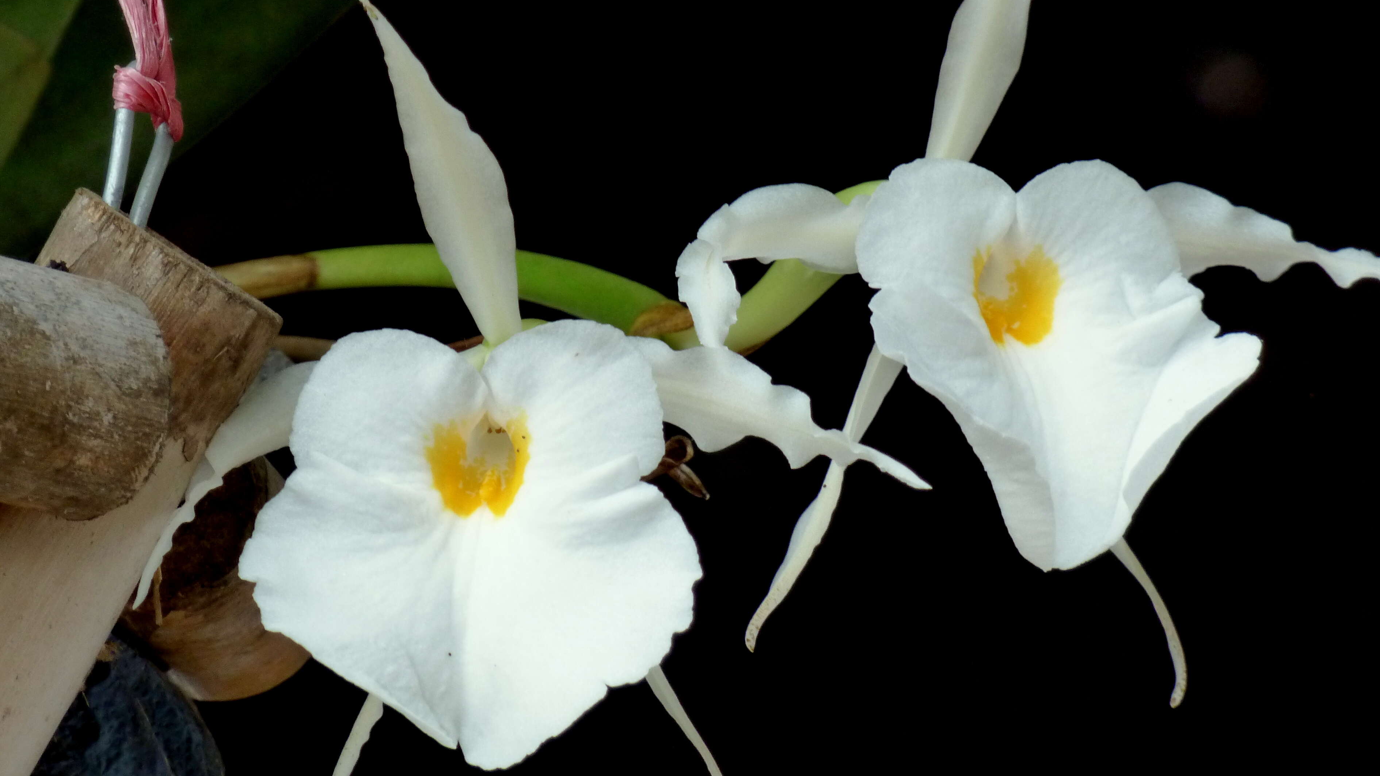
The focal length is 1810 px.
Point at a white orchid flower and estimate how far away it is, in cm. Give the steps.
Pixel: (1028, 288)
Opposite edges: (954, 19), (1183, 692)
Size in pixels = √((1183 - 954)² + (692 - 19)²) = 711 px
Actual size ≈ 6.0 cm
Depth = focal length · actual size / size in pixels = 1810 · 6.0 / 711 = 15.3 cm
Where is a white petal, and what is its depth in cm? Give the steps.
Pixel: (479, 571)
Opposite edges: (247, 578), (671, 510)
Size in pixels = √((671 - 247)² + (578 - 510)²) = 429 px
Actual size ≈ 3.4 cm
Depth = focal length · actual size / size in pixels = 1810 · 3.4 / 429 = 14.3 cm
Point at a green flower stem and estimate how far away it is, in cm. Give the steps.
Pixel: (550, 286)
Opposite edges: (221, 272), (817, 297)
Size in pixels = √((817 - 221)² + (297 - 272)²) = 597 px
Actual size ≈ 6.3 cm
Depth = focal length · actual size / size in pixels = 1810 · 6.3 / 597 = 19.1 cm
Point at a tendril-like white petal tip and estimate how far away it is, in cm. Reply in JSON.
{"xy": [711, 768], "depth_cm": 17.6}
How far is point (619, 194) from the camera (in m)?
0.239
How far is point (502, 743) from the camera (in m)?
0.139
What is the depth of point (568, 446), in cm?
14.8
